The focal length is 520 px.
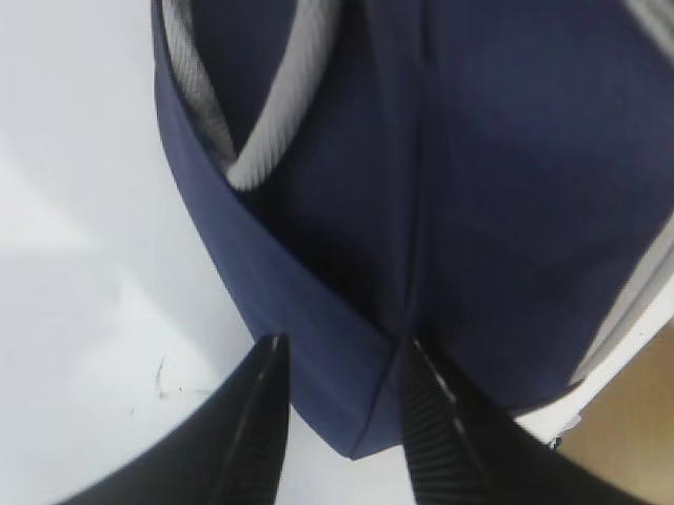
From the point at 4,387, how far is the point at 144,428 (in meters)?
0.073

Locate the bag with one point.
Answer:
(369,410)

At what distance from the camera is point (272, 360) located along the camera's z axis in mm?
102

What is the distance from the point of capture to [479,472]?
0.068 metres

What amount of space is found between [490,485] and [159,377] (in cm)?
24.3

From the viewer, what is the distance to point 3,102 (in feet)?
1.044

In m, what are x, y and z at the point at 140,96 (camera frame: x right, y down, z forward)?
(-0.126, -0.089, 0.334)

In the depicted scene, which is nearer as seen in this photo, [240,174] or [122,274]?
[240,174]

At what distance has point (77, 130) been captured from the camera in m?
0.319

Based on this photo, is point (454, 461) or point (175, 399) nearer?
point (454, 461)

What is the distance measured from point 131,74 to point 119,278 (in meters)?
0.138

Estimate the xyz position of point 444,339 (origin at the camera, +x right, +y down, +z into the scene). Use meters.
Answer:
(0.033, 0.032, 0.158)

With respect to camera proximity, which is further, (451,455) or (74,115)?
(74,115)

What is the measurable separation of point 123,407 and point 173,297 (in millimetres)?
61

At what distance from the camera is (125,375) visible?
273 millimetres

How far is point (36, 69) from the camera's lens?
330 millimetres

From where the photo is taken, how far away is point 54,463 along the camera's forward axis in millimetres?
253

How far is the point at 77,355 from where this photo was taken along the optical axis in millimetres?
273
